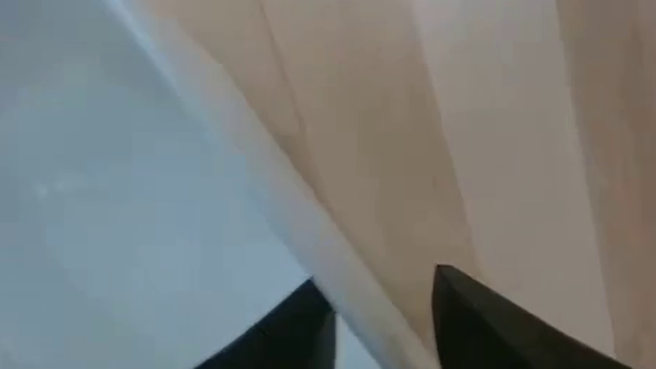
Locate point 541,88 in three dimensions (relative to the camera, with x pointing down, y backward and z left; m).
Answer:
(-0.033, -0.160, -0.075)

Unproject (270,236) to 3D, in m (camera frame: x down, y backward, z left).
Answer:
(0.019, -0.169, 0.021)

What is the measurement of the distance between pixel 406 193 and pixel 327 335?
0.306 ft

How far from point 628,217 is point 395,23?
4.52 inches

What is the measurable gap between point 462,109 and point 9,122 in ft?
0.510

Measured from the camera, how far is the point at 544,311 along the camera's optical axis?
0.180 metres

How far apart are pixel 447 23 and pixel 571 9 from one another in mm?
42

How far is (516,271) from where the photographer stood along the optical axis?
0.175 metres

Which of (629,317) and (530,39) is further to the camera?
(629,317)

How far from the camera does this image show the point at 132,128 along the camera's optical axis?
0.158 meters

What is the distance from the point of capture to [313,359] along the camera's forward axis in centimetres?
6.7

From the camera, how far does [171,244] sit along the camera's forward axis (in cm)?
16.9

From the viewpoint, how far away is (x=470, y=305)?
80mm

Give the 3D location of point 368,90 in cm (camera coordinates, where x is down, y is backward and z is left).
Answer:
(-3.2, -15.9, -1.4)

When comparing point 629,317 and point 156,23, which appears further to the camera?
point 629,317

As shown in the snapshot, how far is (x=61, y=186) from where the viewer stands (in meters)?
0.163

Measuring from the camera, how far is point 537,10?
155 mm

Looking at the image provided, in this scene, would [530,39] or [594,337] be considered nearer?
[530,39]

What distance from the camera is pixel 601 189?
169 millimetres

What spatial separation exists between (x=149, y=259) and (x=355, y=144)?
0.087m

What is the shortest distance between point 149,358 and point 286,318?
0.430ft
